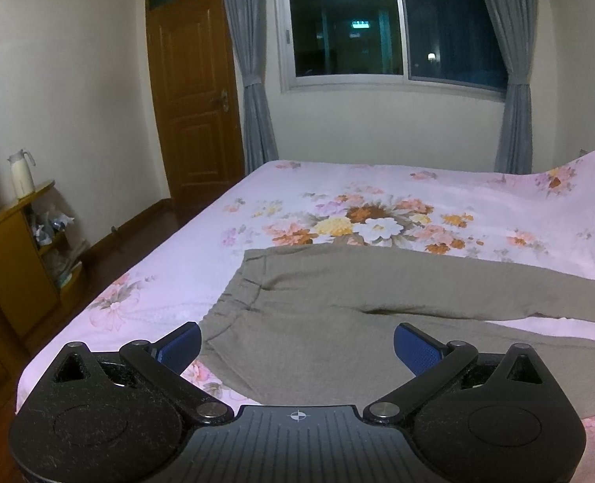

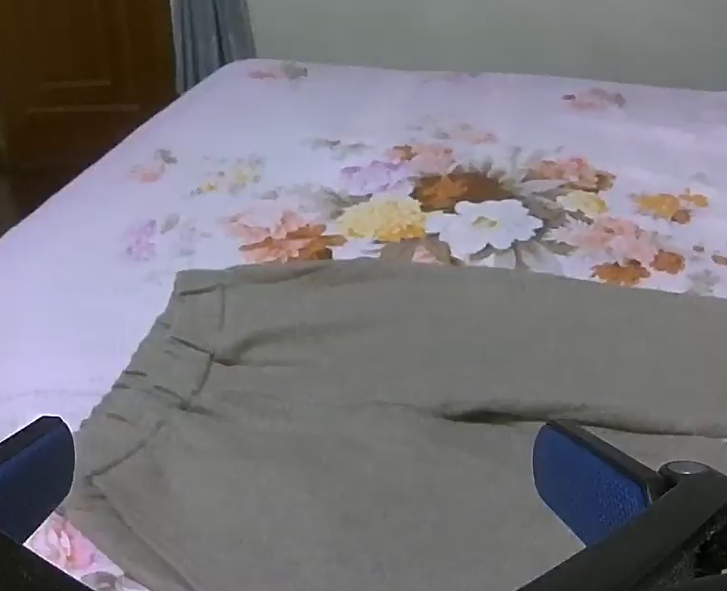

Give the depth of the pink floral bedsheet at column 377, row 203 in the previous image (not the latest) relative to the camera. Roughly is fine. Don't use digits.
three feet
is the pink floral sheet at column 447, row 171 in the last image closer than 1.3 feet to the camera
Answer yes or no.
no
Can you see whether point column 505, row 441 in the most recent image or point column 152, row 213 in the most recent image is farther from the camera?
point column 152, row 213 in the most recent image
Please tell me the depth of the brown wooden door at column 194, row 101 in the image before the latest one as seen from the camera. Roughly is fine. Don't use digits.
seven feet
